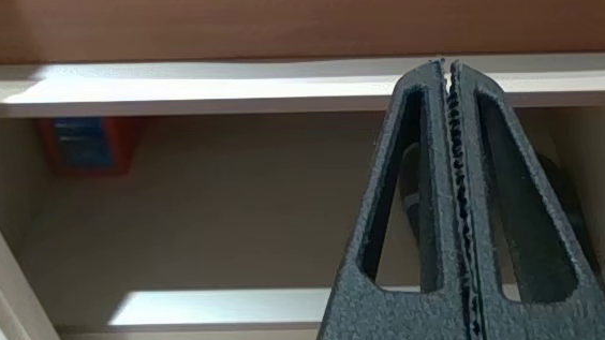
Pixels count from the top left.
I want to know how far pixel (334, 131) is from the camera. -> 43.7 in
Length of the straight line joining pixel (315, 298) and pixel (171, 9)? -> 17.1 in
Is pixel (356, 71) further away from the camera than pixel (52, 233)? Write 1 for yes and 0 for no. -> 0
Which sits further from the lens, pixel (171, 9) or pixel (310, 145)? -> Pixel (310, 145)
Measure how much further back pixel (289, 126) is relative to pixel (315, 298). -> 9.0 in
